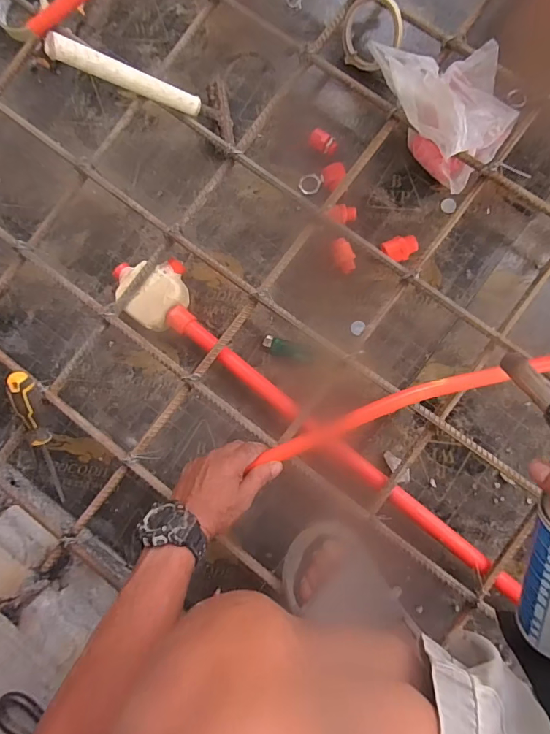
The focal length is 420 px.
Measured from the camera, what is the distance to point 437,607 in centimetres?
62.1

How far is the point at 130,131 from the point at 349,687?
0.757 meters

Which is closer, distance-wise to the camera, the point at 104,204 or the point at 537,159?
the point at 537,159

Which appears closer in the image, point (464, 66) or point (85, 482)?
point (464, 66)

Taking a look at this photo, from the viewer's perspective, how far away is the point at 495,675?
28.2cm

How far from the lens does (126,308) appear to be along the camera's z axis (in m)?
0.619

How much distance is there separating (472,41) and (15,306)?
2.731ft

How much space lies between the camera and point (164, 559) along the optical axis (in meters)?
0.421

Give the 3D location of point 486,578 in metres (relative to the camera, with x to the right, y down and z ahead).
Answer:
(0.269, 0.267, 0.544)

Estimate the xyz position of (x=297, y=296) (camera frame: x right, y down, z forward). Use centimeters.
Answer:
(3.5, -10.8, 64.7)

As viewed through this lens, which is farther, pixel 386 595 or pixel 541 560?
pixel 386 595

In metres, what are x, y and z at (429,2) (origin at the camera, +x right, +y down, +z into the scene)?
(0.239, -0.564, 0.622)

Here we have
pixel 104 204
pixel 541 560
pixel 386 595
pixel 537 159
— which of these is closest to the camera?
pixel 541 560

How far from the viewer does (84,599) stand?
2.134ft

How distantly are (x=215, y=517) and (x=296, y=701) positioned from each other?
29.3 cm

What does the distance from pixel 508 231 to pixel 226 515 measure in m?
0.550

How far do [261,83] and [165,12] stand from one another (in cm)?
19.9

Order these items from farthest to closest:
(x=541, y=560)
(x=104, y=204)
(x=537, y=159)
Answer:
(x=104, y=204), (x=537, y=159), (x=541, y=560)

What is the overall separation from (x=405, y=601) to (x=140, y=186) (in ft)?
2.433

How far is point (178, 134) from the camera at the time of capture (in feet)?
2.203

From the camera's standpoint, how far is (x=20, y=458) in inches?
26.85

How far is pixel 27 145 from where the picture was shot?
704 mm

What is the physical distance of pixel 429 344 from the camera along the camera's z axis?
2.044 feet
